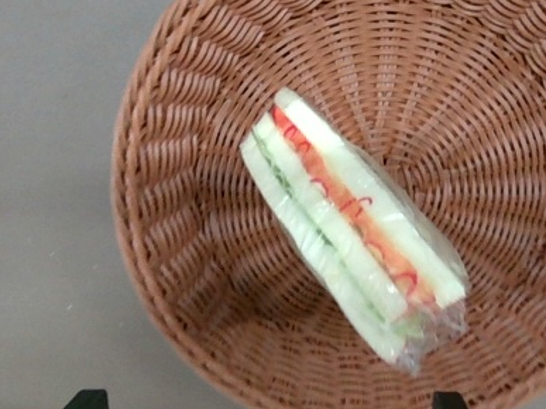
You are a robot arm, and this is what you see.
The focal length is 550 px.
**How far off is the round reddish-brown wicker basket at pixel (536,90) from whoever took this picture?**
12.0 inches.

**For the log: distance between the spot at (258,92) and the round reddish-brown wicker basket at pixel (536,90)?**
6.3 inches.

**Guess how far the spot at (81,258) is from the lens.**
14.6 inches.

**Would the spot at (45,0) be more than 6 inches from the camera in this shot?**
Yes.

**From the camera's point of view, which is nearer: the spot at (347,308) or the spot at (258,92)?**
The spot at (347,308).

